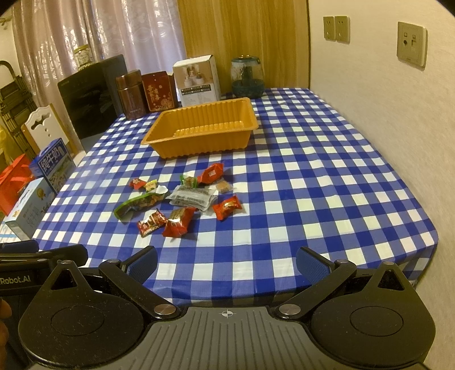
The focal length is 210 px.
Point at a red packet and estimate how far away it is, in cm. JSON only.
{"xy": [178, 223], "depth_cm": 31.6}
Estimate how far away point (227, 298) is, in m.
0.254
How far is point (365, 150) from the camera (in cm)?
44.5
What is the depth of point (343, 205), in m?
0.335
